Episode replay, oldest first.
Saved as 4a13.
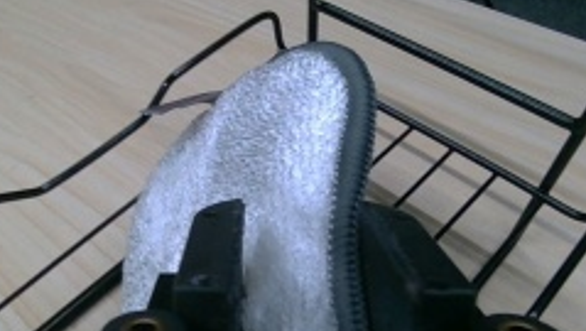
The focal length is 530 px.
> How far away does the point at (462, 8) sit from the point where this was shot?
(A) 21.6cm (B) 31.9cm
(B) 31.9cm
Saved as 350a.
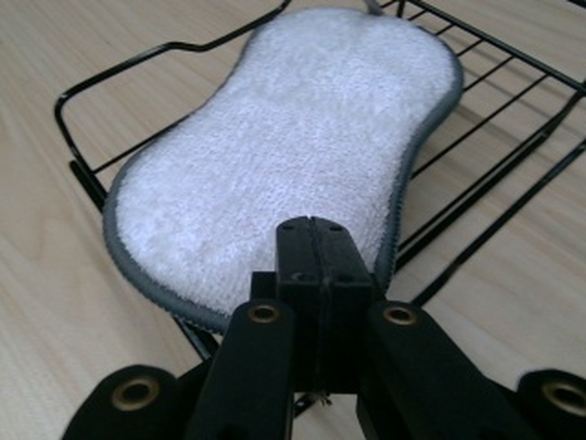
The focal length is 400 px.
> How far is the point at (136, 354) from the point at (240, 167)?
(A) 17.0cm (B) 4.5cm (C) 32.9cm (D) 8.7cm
(D) 8.7cm
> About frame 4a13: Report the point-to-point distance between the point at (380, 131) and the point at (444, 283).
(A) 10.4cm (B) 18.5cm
(B) 18.5cm
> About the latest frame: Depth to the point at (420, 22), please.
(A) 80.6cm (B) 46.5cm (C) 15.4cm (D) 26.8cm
(D) 26.8cm
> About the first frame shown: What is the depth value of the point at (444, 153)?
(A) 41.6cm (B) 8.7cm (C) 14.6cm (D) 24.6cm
(D) 24.6cm
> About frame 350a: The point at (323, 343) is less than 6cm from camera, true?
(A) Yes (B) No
(B) No
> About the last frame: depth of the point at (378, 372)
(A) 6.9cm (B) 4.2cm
(A) 6.9cm
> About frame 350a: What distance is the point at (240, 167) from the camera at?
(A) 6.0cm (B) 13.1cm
(B) 13.1cm
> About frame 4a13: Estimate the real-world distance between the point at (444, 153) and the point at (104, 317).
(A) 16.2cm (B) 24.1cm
(A) 16.2cm
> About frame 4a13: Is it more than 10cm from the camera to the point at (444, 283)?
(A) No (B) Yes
(A) No
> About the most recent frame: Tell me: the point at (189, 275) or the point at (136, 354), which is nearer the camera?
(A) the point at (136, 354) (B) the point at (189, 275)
(B) the point at (189, 275)
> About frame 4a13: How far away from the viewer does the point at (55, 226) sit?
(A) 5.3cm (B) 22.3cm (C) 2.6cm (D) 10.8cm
(B) 22.3cm
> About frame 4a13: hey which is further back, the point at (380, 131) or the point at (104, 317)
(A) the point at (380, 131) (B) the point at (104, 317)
(A) the point at (380, 131)
